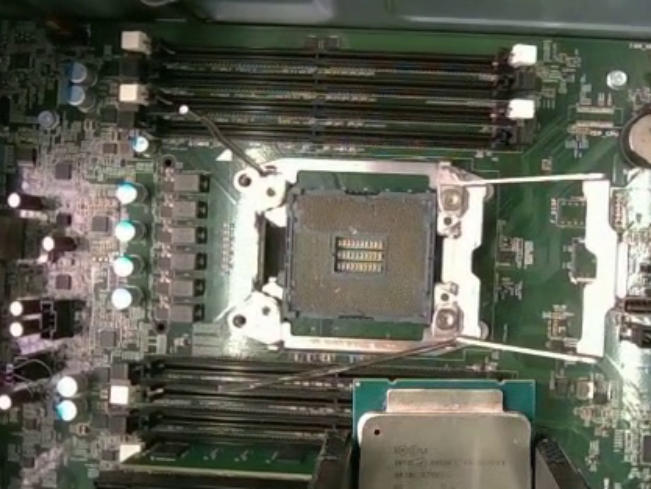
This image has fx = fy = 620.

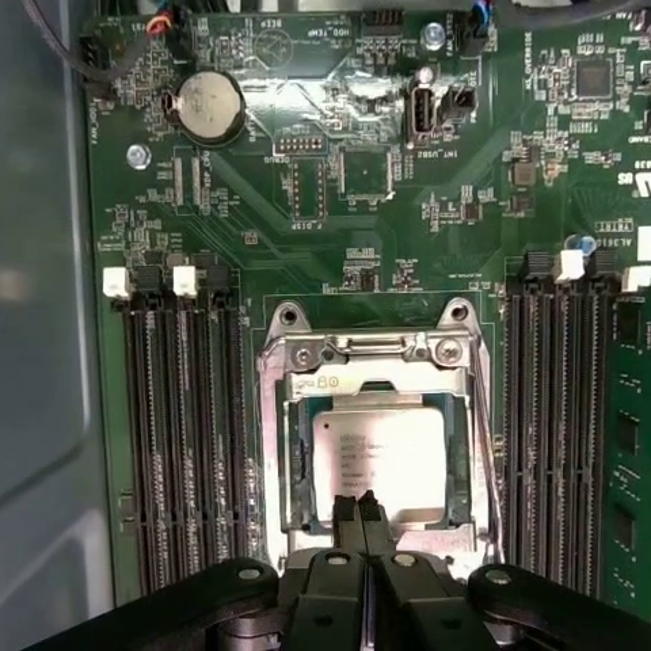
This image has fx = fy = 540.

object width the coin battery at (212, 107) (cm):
2.2
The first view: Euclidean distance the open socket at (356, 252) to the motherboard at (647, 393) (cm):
12.8
